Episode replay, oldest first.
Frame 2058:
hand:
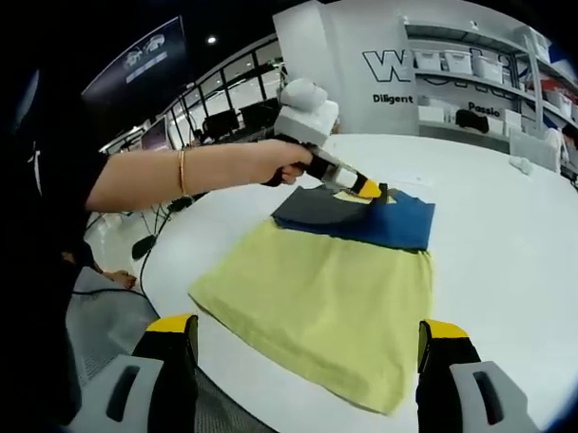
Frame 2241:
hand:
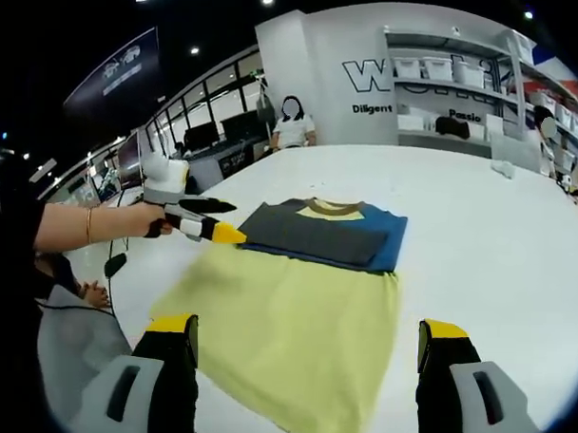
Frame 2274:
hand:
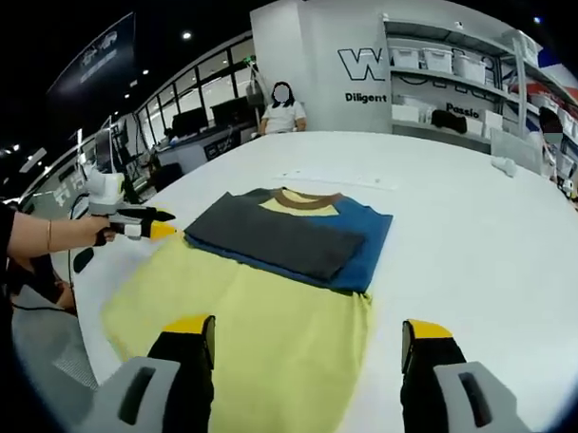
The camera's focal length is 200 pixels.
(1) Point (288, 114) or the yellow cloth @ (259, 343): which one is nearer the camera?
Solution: yellow cloth @ (259, 343)
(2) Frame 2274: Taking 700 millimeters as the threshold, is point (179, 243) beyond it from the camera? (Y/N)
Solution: N
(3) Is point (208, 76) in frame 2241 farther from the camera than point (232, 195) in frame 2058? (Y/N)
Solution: Y
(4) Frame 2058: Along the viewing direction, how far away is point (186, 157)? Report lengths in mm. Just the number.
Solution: 200
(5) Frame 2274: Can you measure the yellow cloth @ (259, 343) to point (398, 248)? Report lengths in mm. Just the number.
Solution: 202
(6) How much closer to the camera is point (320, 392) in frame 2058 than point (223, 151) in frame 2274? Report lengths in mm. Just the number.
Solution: 2026
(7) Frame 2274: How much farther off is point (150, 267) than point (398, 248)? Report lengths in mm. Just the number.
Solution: 42
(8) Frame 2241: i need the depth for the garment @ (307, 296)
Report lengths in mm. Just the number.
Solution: 251
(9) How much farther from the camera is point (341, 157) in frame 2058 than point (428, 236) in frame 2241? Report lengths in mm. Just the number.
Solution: 427
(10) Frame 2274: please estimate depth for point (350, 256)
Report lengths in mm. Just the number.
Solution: 229
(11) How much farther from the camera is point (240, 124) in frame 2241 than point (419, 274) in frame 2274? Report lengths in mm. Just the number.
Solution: 3180
